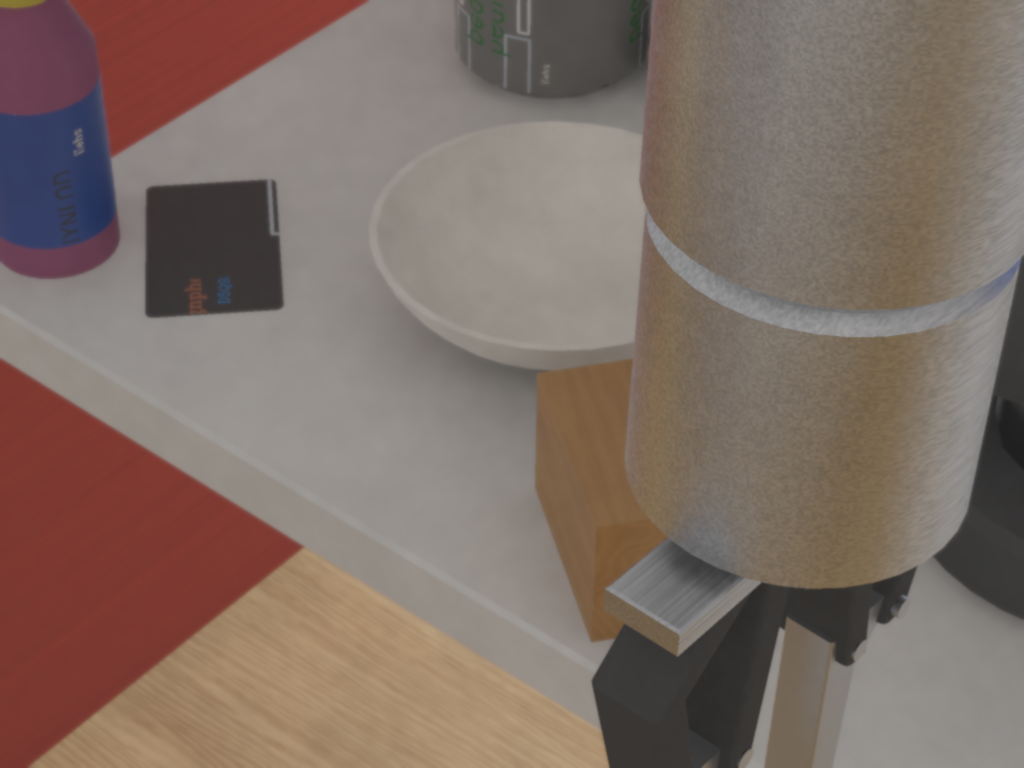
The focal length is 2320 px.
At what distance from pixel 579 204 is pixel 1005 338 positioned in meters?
0.248

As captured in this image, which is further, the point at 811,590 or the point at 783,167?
the point at 811,590

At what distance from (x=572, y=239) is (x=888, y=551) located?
1.864 ft

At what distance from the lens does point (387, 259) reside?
88.4 cm

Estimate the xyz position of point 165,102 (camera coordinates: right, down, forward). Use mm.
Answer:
(-228, -185, 1530)

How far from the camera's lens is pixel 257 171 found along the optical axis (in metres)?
0.976

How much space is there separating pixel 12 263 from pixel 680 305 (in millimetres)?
608

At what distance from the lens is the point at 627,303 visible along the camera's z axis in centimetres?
90.6

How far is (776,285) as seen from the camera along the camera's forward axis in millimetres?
340

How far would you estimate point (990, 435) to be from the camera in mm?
804

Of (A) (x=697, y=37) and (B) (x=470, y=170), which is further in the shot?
(B) (x=470, y=170)

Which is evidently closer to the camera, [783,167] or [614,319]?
[783,167]

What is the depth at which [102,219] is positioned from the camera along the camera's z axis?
0.917 meters

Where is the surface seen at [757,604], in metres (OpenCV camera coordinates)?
(0.042, 0.038, 0.397)

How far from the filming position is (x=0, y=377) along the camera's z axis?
1518 mm

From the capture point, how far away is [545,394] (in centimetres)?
79.0

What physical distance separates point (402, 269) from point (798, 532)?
1.754 feet
